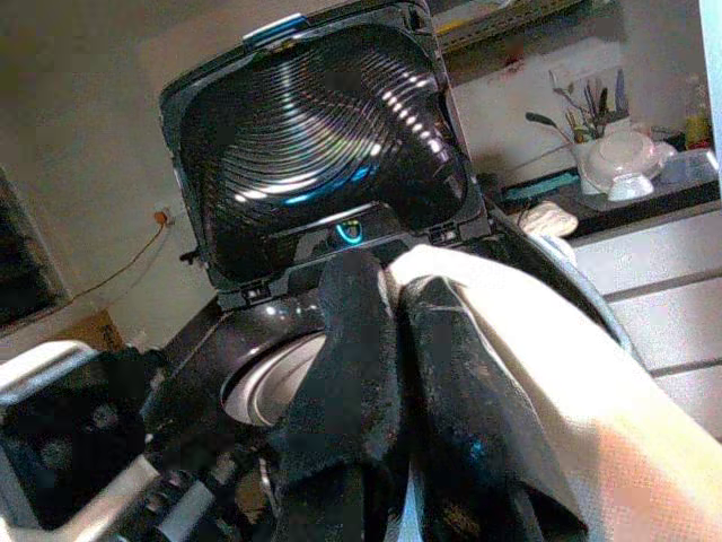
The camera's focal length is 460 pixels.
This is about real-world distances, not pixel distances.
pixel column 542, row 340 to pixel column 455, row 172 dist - 0.671 meters
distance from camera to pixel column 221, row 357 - 0.751 meters
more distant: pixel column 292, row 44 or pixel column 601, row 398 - pixel column 292, row 44
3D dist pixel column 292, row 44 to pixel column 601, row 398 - 0.730 meters
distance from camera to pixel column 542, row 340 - 0.089 meters
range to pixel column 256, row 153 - 0.736 meters
